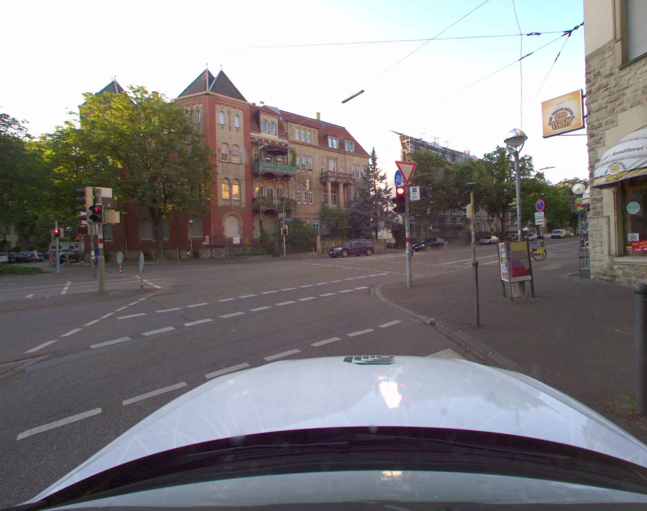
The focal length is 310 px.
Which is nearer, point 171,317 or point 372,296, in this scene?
point 171,317

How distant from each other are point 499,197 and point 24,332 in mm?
52815

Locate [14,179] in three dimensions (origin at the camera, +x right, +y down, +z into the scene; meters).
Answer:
(-19.91, -4.97, 22.98)

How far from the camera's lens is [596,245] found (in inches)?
282

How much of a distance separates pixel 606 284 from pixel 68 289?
58.8 feet

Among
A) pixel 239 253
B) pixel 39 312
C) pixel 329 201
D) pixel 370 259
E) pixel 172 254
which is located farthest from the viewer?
pixel 329 201

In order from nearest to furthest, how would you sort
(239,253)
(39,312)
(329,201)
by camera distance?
(39,312)
(239,253)
(329,201)

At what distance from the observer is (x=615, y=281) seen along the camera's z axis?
22.2 feet

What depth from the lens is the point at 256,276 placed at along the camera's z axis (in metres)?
14.4

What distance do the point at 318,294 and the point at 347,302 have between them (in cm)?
178

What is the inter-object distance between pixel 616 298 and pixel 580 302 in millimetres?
779

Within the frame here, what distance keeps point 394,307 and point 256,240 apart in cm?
3078

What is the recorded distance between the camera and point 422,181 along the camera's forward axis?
3795cm

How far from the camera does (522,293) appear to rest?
6389 millimetres

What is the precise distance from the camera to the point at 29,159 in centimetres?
2584

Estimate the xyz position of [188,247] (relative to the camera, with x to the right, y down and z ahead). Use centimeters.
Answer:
(-1382, -86, 3460)

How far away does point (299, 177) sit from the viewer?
39.2 m

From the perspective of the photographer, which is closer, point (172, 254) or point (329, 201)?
point (172, 254)

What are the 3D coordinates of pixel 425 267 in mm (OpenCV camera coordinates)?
(5269, 633, 15437)

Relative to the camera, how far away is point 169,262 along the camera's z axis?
31.5 metres

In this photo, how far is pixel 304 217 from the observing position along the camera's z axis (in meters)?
39.7

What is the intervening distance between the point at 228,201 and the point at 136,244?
37.2 ft

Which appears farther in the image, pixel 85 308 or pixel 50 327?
pixel 85 308
